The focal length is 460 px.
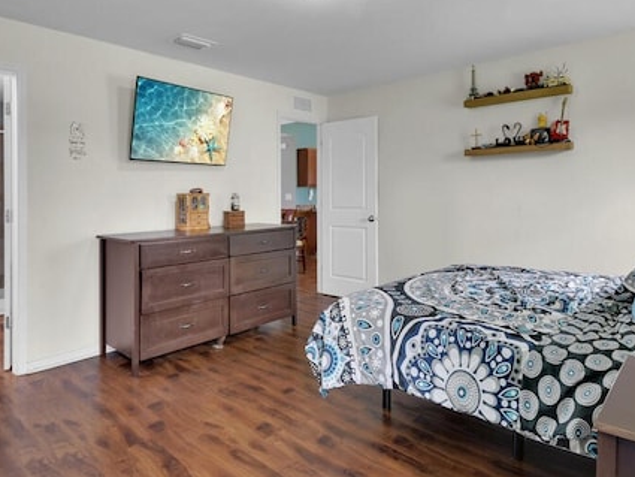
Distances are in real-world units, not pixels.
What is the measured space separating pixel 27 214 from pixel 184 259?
1.10 metres

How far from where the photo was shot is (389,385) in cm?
229

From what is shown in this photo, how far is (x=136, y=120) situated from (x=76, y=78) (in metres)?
0.51

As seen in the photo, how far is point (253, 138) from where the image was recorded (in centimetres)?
449

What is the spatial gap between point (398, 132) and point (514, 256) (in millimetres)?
1631

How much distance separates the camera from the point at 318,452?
225 centimetres

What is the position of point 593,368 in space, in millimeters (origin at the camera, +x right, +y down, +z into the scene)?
(944, 437, 1740)

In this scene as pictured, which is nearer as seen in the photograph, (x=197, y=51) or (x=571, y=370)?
(x=571, y=370)

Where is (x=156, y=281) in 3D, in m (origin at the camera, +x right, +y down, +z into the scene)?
(-1.12, 0.29, 3.08)

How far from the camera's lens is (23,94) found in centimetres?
281

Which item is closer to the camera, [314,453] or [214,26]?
[314,453]

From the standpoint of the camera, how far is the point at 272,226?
4051mm

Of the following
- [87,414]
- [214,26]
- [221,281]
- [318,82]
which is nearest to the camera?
[87,414]

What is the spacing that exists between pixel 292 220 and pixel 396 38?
4.11 meters

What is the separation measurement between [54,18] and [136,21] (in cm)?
53

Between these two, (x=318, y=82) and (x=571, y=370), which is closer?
(x=571, y=370)

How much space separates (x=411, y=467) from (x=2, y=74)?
130 inches

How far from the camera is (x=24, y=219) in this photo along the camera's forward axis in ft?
9.51

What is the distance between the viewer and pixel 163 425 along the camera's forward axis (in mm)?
2422

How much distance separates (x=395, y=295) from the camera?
253 cm

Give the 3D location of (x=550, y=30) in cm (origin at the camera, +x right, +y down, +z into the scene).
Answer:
(168, -153, 337)

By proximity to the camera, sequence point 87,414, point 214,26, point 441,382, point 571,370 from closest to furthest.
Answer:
1. point 571,370
2. point 441,382
3. point 87,414
4. point 214,26

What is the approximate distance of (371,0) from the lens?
8.78 ft
